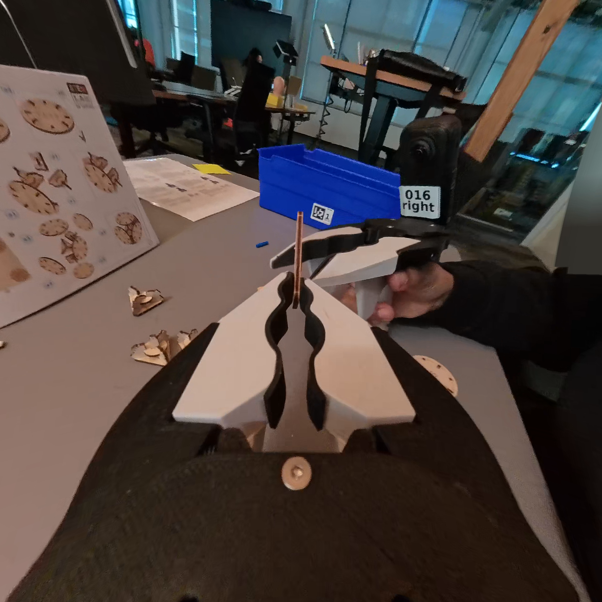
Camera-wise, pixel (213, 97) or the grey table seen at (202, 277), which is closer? The grey table seen at (202, 277) is nearer.
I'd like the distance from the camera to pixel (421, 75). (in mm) About 1203 millimetres.
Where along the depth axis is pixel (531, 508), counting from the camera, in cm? Roughly 18.4 centimetres.
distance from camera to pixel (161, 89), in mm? Maybe 1748 millimetres.
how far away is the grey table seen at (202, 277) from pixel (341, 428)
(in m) Roughly 0.277 metres in a straight line.
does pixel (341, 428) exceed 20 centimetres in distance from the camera No.
